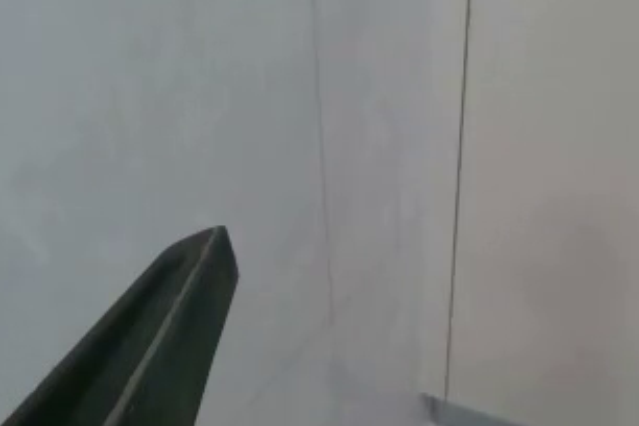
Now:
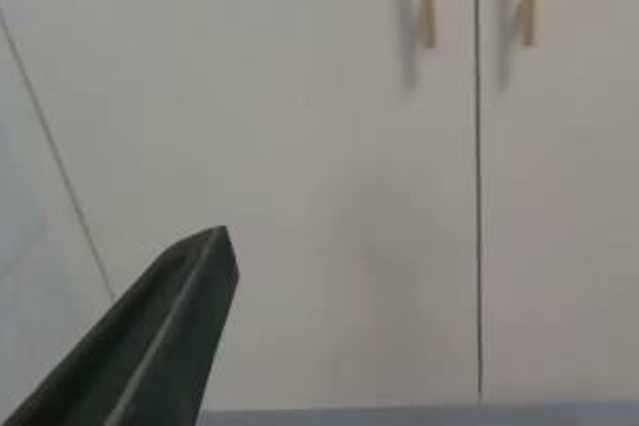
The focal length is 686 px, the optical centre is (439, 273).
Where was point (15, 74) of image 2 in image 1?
[463, 78]
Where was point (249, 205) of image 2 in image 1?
[619, 245]
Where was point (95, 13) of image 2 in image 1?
[557, 41]
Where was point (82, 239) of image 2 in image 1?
[453, 233]
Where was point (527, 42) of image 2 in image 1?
out of view
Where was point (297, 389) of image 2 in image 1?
[584, 425]
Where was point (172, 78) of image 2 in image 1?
[601, 113]
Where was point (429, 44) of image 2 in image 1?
out of view
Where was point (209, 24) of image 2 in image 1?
out of view
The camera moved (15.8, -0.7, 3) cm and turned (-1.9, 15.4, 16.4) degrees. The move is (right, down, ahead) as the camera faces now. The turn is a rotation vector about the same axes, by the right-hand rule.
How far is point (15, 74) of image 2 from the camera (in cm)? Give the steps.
Match in image 1: (463, 78)
Lens distortion: small
Without the rotation = (463, 78) rotated by (1.9, -15.4, -16.4) degrees = (214, 74)
Disparity in x = 214 − 15 = 199 px
Pixels from centre = 214 − 439 = -225 px
Depth = (focal length × move right − pixels from centre × move ahead) ÷ disparity = (686 × 15.8 − (-225) × 3) ÷ 199 = (10838.8 − (-675)) ÷ 199 = 11513.8 ÷ 199 = 57.9 cm
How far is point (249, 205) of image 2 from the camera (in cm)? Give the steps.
Match in image 1: (619, 245)
Lens distortion: small
Without the rotation = (619, 245) rotated by (1.9, -15.4, -16.4) degrees = (415, 201)
Disparity in x = 415 − 249 = 166 px
Pixels from centre = 415 − 439 = -24 px
Depth = (focal length × move right − pixels from centre × move ahead) ÷ disparity = (686 × 15.8 − (-24) × 3) ÷ 166 = (10838.8 − (-72)) ÷ 166 = 10910.8 ÷ 166 = 65.7 cm
